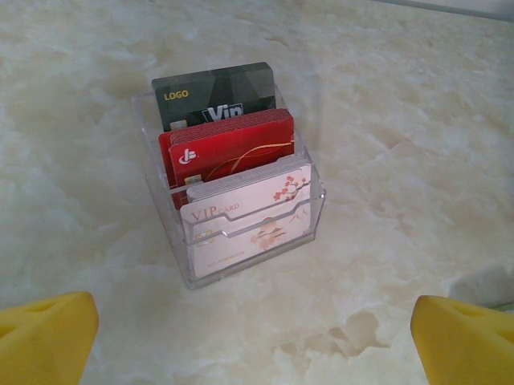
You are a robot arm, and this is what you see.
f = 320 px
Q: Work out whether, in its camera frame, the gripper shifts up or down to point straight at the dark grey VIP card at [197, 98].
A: up
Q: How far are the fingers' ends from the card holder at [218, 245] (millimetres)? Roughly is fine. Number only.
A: 113
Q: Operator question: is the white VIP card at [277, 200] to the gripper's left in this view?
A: no
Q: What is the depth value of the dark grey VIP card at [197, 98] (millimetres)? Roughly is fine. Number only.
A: 208
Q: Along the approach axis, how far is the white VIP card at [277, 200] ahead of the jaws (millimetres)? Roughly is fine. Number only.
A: 122
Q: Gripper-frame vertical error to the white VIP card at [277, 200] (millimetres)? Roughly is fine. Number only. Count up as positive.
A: -26
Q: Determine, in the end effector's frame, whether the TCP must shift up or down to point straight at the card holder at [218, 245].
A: down
